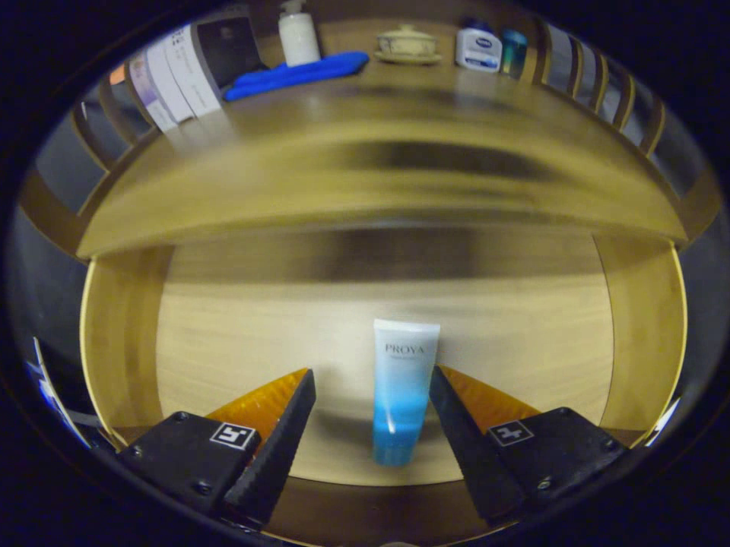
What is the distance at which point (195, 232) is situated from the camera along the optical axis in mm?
82

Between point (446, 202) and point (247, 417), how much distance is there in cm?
12.8

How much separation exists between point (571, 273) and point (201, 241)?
1.240 feet

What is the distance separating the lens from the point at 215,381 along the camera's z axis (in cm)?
16.8

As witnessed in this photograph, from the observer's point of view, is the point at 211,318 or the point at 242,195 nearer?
the point at 242,195

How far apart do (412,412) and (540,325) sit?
0.425 feet

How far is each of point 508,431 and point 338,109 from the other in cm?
19.3

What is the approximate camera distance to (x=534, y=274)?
174 mm

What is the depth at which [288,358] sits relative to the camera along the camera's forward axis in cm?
17.3

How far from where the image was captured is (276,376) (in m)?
0.169

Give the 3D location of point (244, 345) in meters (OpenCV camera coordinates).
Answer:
(-0.102, 0.068, 0.179)

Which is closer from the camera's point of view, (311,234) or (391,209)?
(391,209)

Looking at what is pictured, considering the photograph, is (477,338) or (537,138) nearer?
(537,138)

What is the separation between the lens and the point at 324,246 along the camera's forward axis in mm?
200

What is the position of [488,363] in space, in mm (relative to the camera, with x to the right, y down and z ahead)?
(92, 78, 155)

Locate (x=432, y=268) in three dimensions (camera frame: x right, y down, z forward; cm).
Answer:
(5.2, -0.5, 18.6)

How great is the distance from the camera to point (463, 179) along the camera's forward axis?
0.077 meters

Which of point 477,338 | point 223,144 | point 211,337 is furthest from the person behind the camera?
point 211,337

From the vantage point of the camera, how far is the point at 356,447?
0.141 meters

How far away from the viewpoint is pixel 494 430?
0.062 metres

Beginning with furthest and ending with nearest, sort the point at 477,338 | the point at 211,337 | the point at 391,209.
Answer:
the point at 211,337, the point at 477,338, the point at 391,209

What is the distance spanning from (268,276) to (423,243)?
13.3 centimetres

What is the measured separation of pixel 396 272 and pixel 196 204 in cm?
14.7
